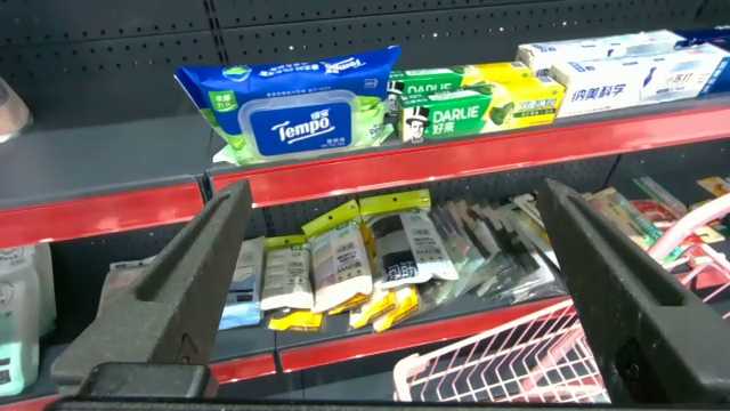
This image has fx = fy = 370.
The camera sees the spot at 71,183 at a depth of 404 millimeters.
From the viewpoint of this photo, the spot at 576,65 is 498 millimeters away.
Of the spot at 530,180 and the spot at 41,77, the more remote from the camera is the spot at 530,180.
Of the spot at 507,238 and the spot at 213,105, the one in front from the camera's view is the spot at 213,105.
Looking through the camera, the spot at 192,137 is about 459 millimeters away.
